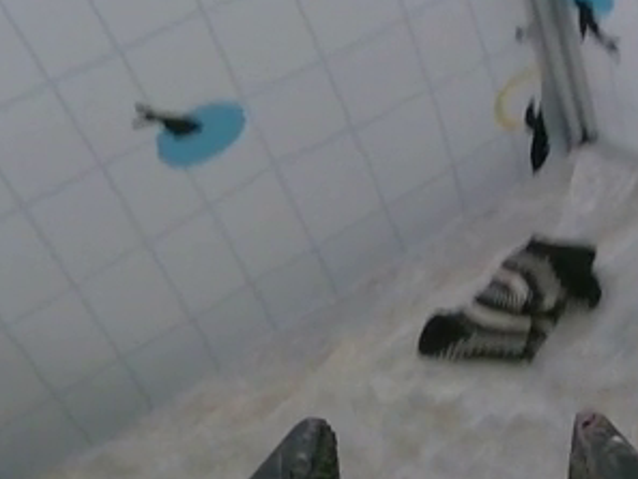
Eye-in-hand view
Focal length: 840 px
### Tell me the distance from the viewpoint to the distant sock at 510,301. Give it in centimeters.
70.7 cm.

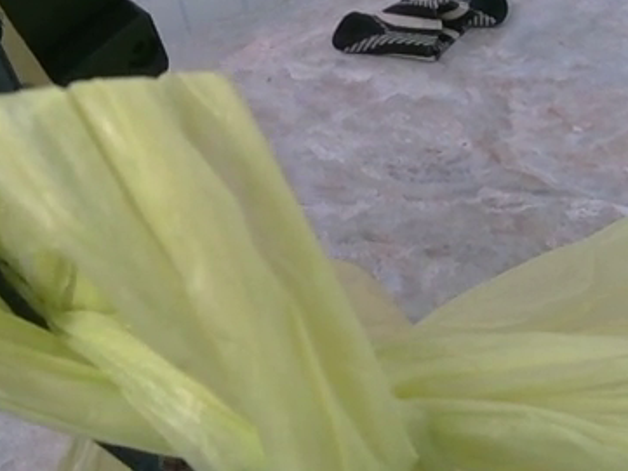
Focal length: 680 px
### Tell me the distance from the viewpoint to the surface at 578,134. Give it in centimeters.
48.9 cm.

